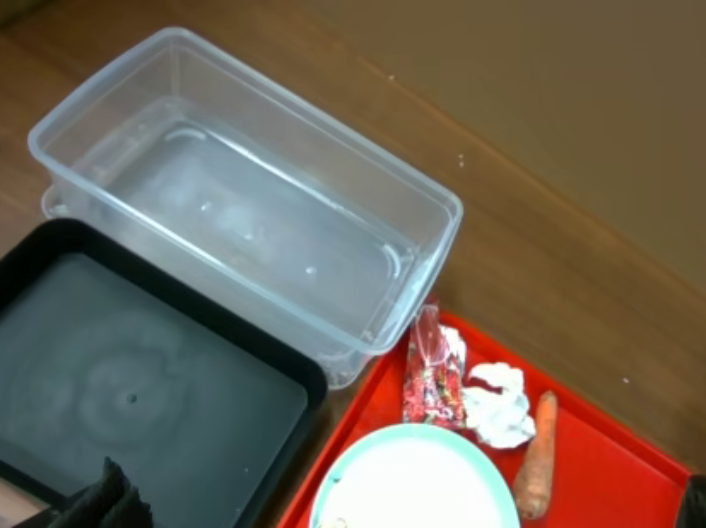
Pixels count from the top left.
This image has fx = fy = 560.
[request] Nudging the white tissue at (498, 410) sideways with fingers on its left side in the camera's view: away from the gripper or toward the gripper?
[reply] away from the gripper
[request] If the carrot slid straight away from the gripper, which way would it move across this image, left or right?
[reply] right
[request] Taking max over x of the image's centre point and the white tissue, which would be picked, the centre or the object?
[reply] the object
